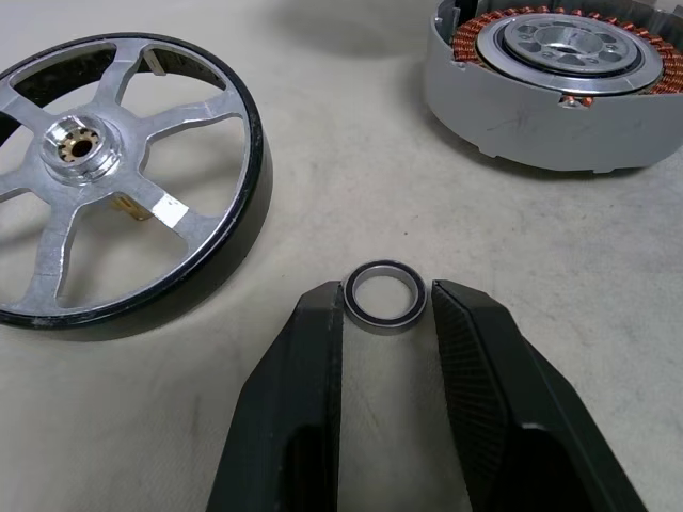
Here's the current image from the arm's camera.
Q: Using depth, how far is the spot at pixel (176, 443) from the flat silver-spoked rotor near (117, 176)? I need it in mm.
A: 59 mm
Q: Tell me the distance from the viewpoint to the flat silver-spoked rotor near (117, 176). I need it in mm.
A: 94 mm
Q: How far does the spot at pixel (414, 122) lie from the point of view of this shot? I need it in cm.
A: 15.0 cm
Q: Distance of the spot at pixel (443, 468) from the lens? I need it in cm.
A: 8.0 cm
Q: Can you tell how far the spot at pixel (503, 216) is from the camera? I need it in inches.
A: 4.8 in
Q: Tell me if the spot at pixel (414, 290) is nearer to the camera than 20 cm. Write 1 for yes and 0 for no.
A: 1
